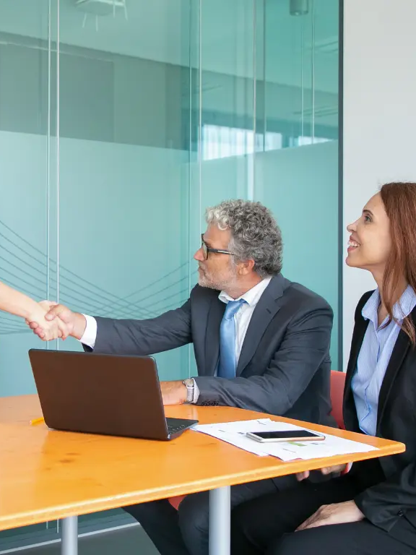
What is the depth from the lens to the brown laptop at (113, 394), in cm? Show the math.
Opposite edges: (42, 409), (196, 421)
Physical size parallel to the image plane ~ 35.7 cm
Size in pixels = sqrt((196 - 42)**2 + (421 - 409)**2) = 154 px
Focal length ~ 800 px
Depth = focal length * physical size / size in pixels = 800 * 35.7 / 154 = 185.5 cm
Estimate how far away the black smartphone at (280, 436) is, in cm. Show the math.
Opposite edges: (249, 437), (323, 436)
Physical size parallel to the image plane ~ 16.7 cm
Size in pixels = sqrt((323 - 249)**2 + (437 - 436)**2) = 74 px
Depth = focal length * physical size / size in pixels = 800 * 16.7 / 74 = 180.5 cm
